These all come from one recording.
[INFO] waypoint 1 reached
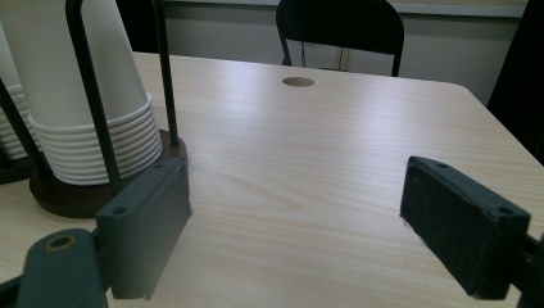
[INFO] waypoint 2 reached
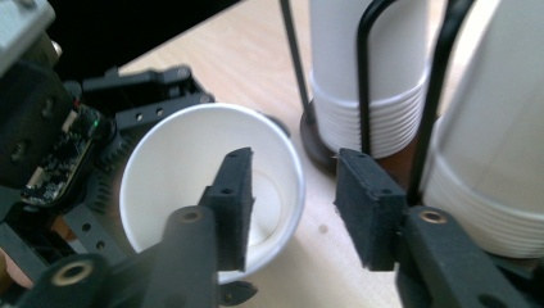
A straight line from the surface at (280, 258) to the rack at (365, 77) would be 12.3 cm long.
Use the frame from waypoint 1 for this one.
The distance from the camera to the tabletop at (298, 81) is 43.0 cm.
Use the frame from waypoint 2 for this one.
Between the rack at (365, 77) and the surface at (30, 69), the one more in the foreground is the surface at (30, 69).
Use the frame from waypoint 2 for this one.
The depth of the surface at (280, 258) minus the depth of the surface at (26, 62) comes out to 7.5 cm.
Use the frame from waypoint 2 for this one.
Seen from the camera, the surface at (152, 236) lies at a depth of 12.0 cm.
